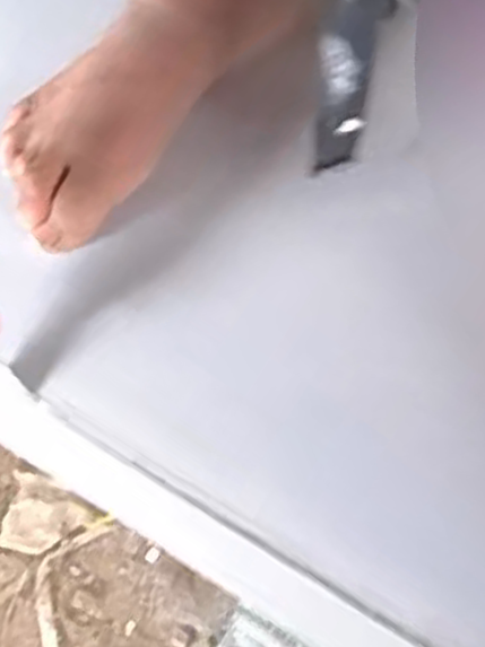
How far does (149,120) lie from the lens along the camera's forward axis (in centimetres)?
47.1

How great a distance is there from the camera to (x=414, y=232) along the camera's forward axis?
47.4 centimetres

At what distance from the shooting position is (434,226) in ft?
1.547

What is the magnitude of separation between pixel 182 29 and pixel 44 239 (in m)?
0.133

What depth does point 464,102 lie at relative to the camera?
1.546 feet

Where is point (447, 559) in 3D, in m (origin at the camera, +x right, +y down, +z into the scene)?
(0.091, 0.106, 0.417)

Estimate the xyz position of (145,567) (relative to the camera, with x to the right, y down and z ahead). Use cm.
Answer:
(-7.5, 18.7, 68.5)

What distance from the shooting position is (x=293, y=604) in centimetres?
63.0

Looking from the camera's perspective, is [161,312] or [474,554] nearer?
[474,554]

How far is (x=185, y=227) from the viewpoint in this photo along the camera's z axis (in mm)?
494

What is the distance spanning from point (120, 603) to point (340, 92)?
1.402 feet

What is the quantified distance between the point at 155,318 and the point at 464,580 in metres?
0.194

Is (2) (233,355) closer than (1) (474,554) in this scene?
No

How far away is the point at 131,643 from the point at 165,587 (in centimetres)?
4.7

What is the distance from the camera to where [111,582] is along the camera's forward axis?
2.223 ft

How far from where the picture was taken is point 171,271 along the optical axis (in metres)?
0.482

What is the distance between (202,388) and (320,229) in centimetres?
10.7

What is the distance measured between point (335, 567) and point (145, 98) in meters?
0.253

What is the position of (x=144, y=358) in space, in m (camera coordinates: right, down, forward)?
(-0.052, 0.018, 0.463)

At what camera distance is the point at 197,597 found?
67.5 centimetres
